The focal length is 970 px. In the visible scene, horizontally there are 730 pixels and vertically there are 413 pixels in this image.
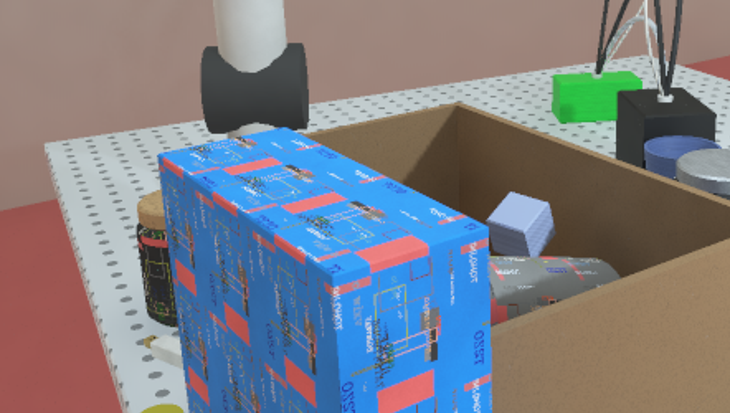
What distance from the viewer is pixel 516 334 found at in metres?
0.399

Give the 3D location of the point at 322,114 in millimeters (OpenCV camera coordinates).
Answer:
(-57, -124, 1326)

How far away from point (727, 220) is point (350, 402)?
0.892 ft

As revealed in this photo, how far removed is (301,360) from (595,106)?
94.6 centimetres

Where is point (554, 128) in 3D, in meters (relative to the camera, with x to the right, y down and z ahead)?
(0.239, -0.099, 1.215)

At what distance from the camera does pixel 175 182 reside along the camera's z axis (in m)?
0.422

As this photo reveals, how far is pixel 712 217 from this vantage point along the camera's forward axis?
0.514 meters

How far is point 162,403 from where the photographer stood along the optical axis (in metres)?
0.686

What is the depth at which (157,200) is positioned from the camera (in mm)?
774

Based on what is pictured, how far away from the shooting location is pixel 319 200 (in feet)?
1.214

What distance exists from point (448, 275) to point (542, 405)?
11.6 cm

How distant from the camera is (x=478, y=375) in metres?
0.355

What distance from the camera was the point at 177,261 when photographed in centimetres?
44.5

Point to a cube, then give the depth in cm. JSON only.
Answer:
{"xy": [521, 227], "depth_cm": 56.5}
